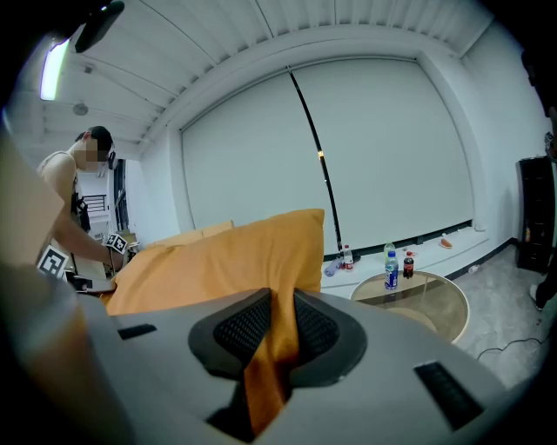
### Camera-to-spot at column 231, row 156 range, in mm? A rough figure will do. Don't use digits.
One thousand three hundred twelve millimetres.

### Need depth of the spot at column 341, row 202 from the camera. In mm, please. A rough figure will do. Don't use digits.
One thousand seventy-seven millimetres.

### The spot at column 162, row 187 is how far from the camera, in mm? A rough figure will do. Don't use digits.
One thousand four hundred thirty-seven millimetres.

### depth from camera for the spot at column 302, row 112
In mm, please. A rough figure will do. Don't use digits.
One thousand thirty-six millimetres.

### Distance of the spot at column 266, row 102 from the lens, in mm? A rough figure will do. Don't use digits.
One thousand one hundred six millimetres.

